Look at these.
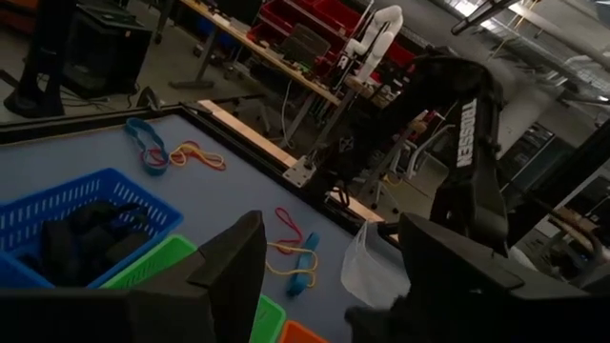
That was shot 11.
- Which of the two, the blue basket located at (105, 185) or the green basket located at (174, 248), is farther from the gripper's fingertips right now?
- The blue basket
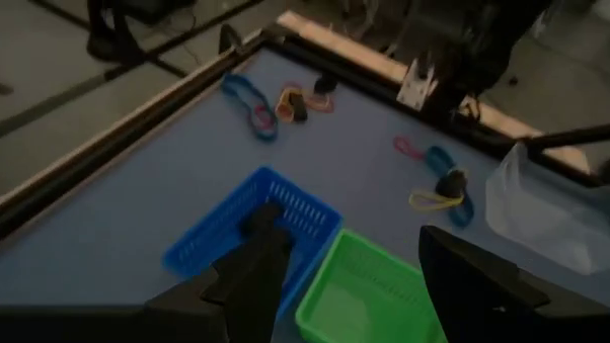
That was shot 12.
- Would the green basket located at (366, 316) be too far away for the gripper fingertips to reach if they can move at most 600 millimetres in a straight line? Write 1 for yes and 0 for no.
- 0
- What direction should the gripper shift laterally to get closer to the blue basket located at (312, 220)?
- Left
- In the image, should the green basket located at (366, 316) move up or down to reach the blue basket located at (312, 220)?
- Up
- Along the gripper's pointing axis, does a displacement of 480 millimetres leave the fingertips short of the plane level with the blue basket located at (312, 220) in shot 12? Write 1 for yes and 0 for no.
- 0
